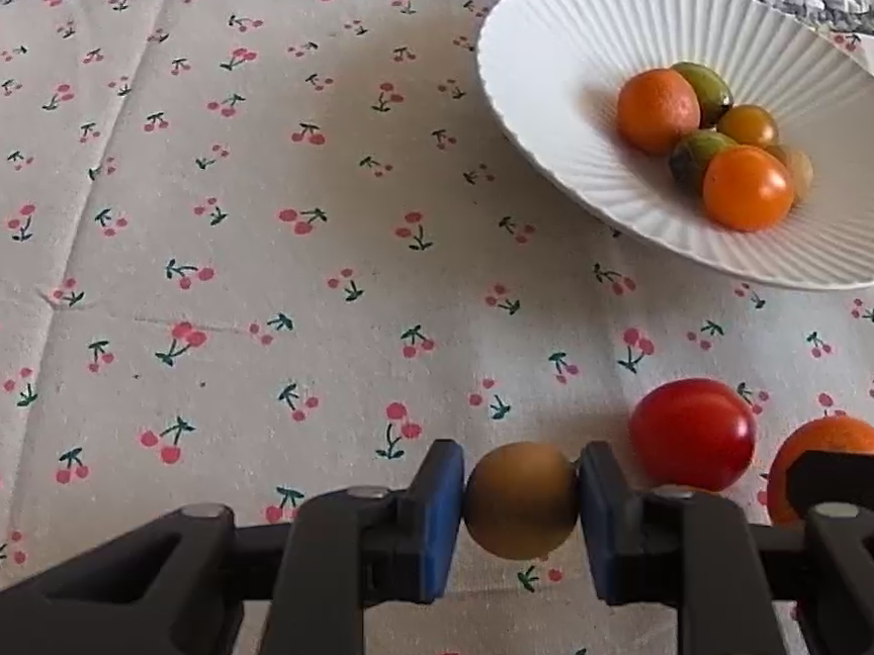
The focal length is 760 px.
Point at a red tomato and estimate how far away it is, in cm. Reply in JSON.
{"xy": [692, 434], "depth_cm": 21.0}
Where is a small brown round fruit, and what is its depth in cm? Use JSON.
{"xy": [523, 484], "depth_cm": 13.8}
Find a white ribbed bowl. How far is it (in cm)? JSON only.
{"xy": [562, 41], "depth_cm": 33.0}
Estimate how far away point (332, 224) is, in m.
0.271
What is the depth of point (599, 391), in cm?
24.5
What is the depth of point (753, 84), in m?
0.358
